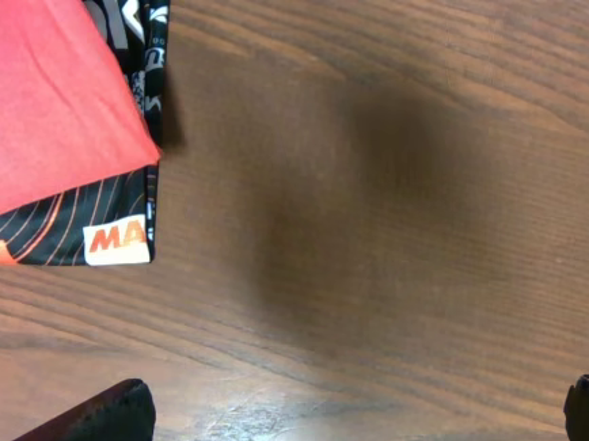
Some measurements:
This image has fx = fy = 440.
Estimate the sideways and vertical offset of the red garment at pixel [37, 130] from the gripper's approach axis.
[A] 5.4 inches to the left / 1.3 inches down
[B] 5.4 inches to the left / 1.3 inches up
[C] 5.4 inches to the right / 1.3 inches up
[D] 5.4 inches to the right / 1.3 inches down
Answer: [B]
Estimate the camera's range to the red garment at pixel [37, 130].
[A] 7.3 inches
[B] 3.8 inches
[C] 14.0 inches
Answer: [A]
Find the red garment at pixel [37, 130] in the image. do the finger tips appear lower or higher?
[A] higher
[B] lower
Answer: [B]
